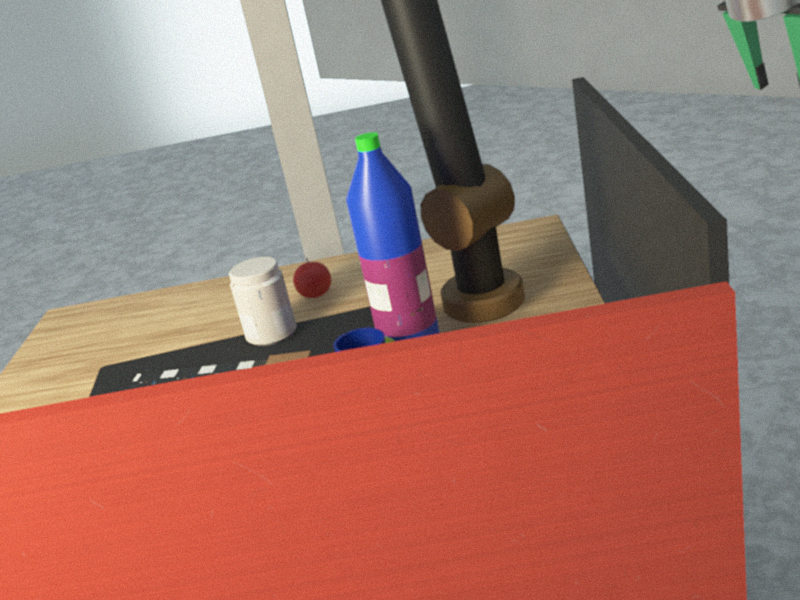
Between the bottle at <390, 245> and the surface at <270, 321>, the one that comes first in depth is the bottle at <390, 245>.
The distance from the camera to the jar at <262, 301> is 1.36 m.
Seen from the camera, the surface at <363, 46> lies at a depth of 6.27 m.
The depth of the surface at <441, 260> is 1.56 m.
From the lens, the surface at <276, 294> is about 1.37 m away.
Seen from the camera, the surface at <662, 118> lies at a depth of 4.32 m.
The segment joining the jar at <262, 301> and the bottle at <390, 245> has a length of 0.26 m.
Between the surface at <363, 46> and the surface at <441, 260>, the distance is 5.01 m.
